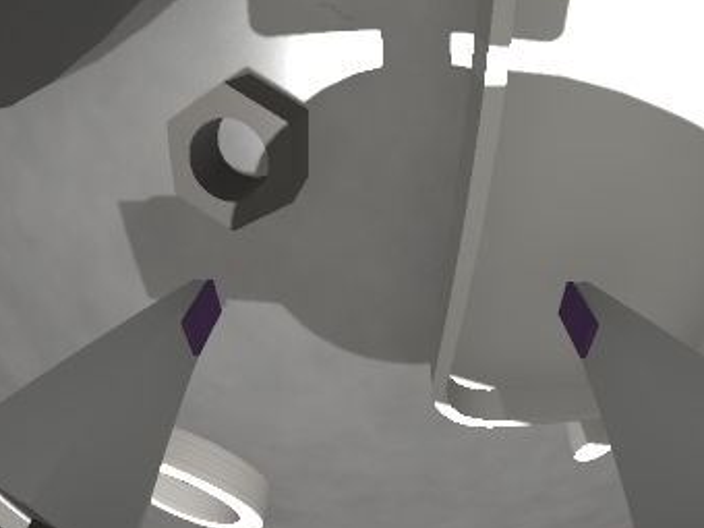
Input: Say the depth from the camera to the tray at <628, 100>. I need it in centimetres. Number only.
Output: 9.0
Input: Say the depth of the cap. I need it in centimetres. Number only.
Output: 12.9
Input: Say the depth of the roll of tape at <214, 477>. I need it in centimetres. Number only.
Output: 15.7
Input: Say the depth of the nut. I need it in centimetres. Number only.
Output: 9.7
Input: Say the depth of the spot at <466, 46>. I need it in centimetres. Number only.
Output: 9.0
